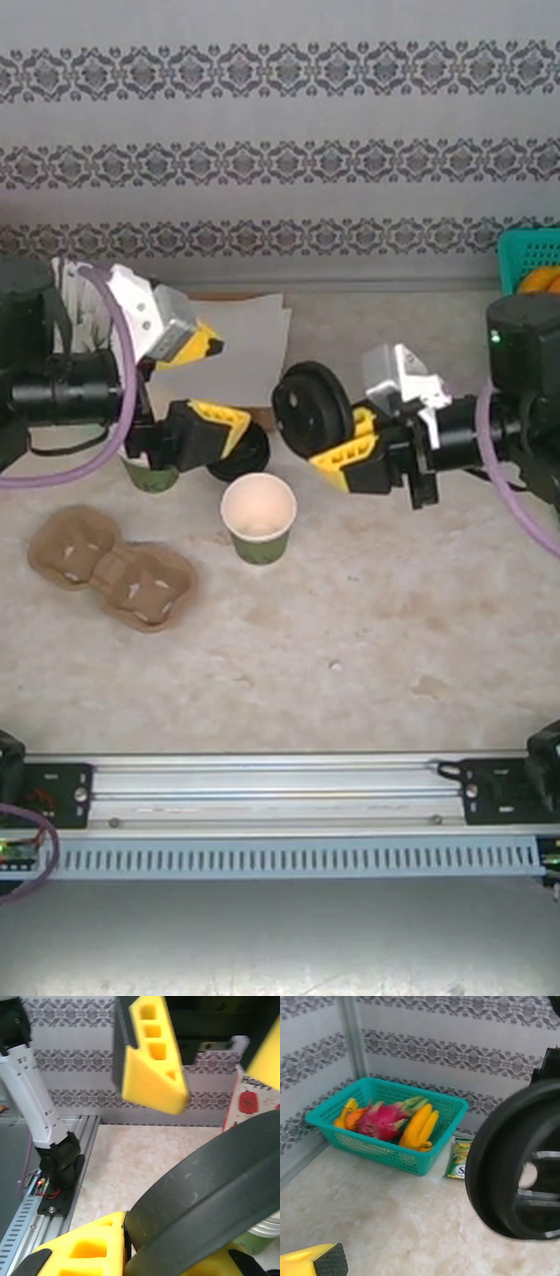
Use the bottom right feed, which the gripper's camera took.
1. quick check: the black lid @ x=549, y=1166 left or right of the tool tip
Right
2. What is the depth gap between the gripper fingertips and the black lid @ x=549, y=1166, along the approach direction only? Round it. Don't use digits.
Five centimetres
